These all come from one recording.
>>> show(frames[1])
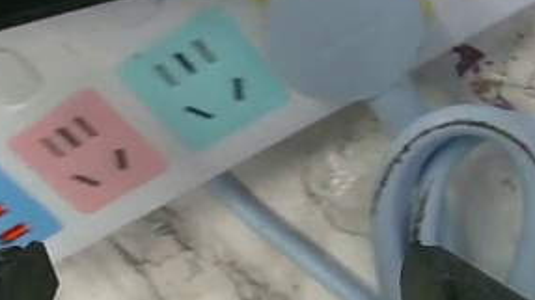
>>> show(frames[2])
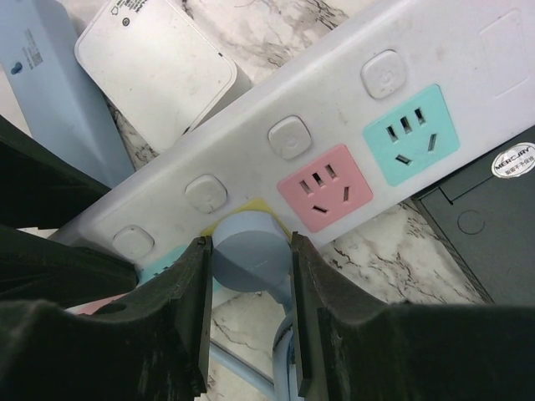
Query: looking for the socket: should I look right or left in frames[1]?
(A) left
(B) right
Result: (A) left
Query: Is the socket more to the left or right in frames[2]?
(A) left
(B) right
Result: (B) right
